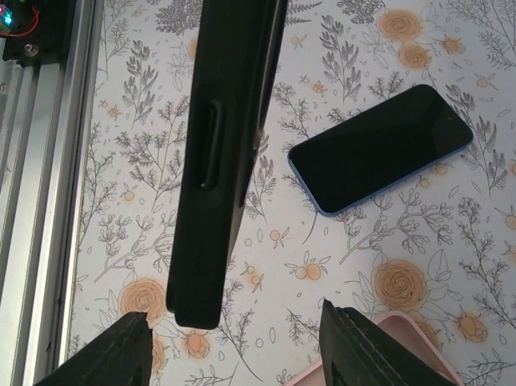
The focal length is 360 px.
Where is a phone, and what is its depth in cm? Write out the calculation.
Position in the image: (350, 162)
Edges: (302, 186), (453, 111)
Size in pixels = √((453 − 302)² + (186 − 111)²) = 169 px
Actual size ≈ 14.7 cm
Depth = focal length × actual size ÷ size in pixels = 360 × 14.7 ÷ 169 = 31.3 cm
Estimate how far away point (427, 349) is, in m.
0.25
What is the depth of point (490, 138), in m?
0.31
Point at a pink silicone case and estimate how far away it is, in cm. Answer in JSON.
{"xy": [397, 324], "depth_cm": 26.2}
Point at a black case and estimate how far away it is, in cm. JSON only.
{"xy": [242, 22], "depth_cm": 6.9}
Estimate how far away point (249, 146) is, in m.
0.08
